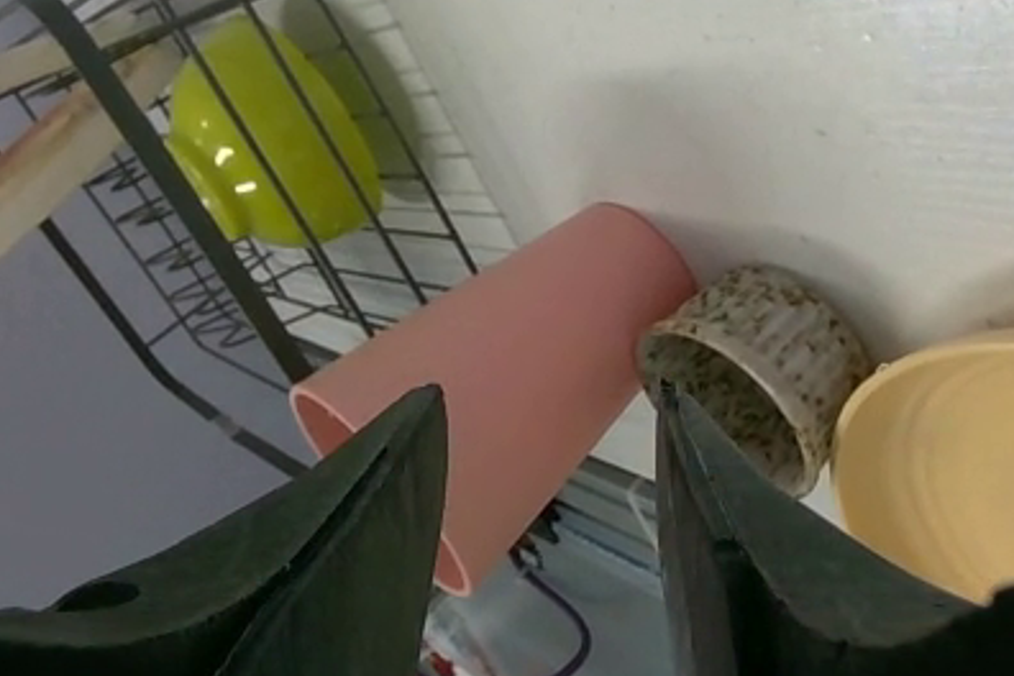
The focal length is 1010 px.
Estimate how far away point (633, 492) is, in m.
0.515
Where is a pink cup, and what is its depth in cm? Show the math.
Pixel: (526, 346)
Opposite edges: (444, 295), (588, 452)
Size in pixels = √((588 - 444)² + (452 - 295)²) = 213 px
Physical size ≈ 7.0 cm
Distance = focal length × physical size / size in pixels = 1010 × 7.0 / 213 = 33.2 cm
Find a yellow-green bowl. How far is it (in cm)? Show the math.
Pixel: (236, 188)
Opposite edges: (199, 43), (330, 239)
Size in pixels = √((330 - 199)² + (239 - 43)²) = 236 px
Physical size ≈ 9.7 cm
Distance = focal length × physical size / size in pixels = 1010 × 9.7 / 236 = 41.5 cm
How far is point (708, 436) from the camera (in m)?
0.120
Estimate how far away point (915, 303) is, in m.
0.283
